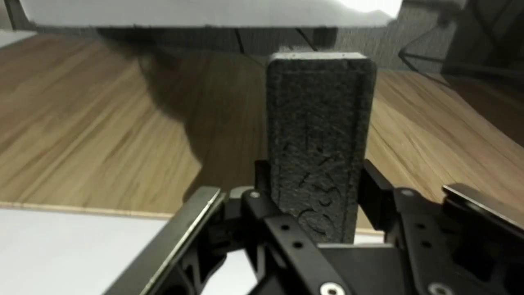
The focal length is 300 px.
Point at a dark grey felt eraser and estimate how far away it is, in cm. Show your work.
Location: (321, 102)
Opposite edges: (267, 147), (365, 148)
Size in the image = sqrt((365 - 267)**2 + (148 - 147)**2) = 98 px
True size ~ 4.9 cm
Depth = focal length * true size / size in the image = 300 * 4.9 / 98 = 15.0 cm
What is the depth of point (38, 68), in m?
0.88
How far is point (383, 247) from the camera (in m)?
0.10
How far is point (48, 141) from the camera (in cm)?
58.4
